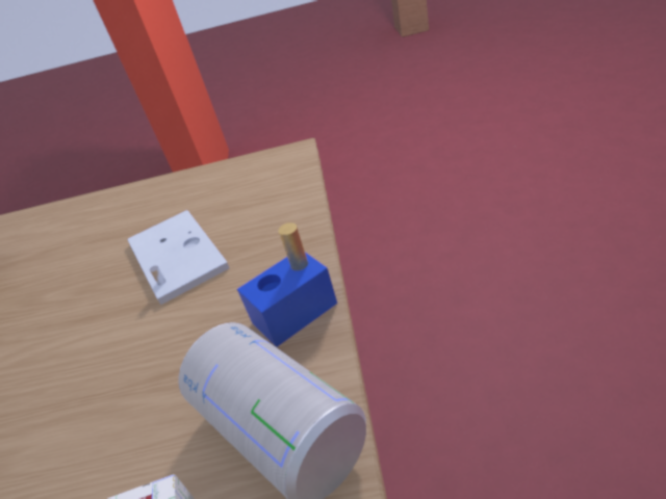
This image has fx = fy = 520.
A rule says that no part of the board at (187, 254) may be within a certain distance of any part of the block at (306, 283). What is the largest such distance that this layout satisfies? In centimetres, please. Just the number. 8.4
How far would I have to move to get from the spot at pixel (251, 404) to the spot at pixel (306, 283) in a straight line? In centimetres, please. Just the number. 12.8
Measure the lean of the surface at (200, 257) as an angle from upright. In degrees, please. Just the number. 90
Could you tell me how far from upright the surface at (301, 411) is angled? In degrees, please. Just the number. 89
